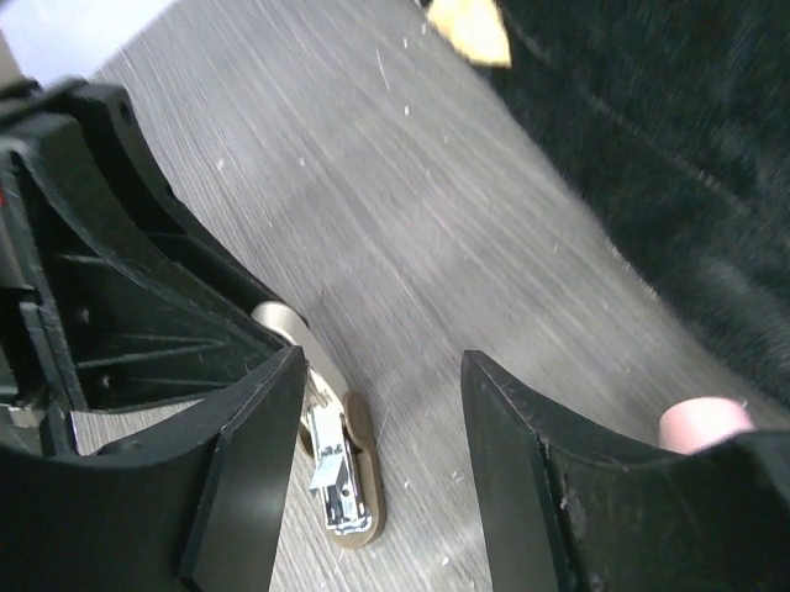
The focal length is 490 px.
For the next grasp on the stapler at pixel [336, 475], shift left or shift right?
a: left b: right
a: left
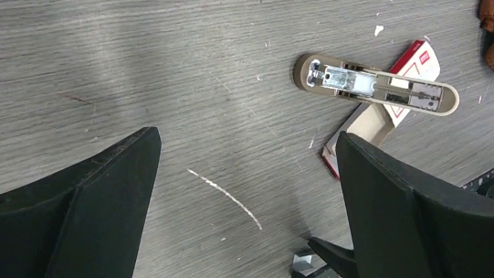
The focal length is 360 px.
For the next grasp on the staple box at pixel [414, 62], shift left or shift right?
a: right b: left
a: right
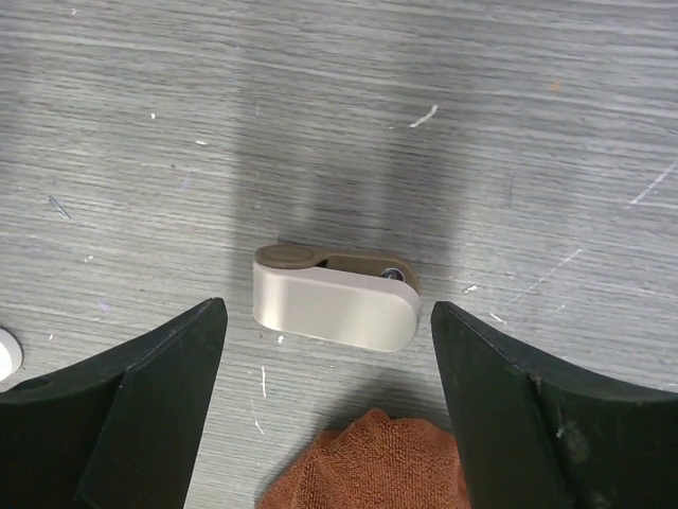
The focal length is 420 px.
For the next grasp on the rust-brown cloth at pixel [371, 461], shift left or shift right?
a: left b: right
b: right
